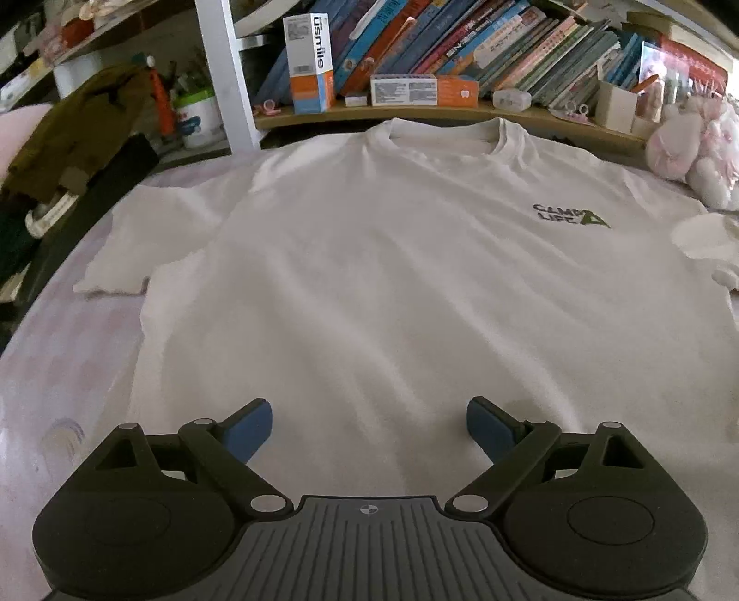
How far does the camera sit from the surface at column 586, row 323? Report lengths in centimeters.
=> I'd say 18.5 cm.
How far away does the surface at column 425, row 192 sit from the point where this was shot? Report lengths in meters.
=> Close to 0.293 m.
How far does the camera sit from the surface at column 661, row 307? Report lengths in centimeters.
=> Close to 18.7 cm.
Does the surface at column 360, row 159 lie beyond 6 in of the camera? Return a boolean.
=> True
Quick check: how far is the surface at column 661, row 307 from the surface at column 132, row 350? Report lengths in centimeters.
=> Roughly 37.8 cm in a straight line.
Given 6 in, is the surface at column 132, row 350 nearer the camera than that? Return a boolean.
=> False
